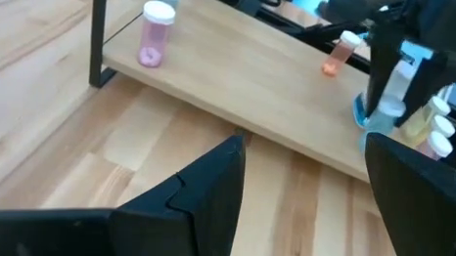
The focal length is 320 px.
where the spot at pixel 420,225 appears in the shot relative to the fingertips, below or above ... below
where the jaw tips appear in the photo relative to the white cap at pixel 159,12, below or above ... below
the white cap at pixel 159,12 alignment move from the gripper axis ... left: 11 cm; up: 3 cm
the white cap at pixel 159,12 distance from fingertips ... 22 cm
